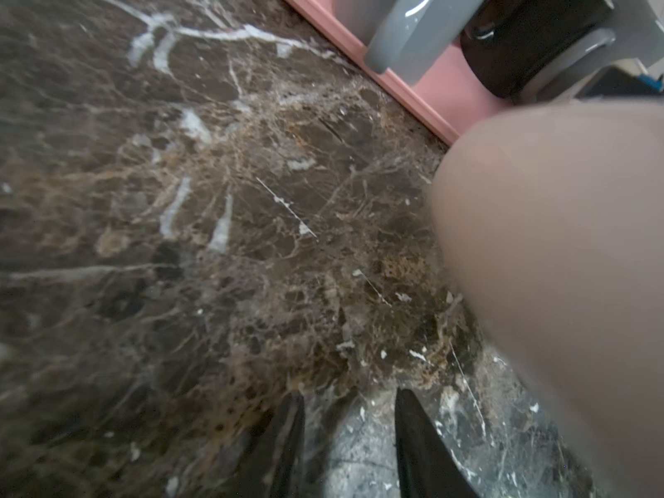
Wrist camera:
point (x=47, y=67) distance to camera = 4 inches.
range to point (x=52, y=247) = 3 inches.
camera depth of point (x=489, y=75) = 11 inches.
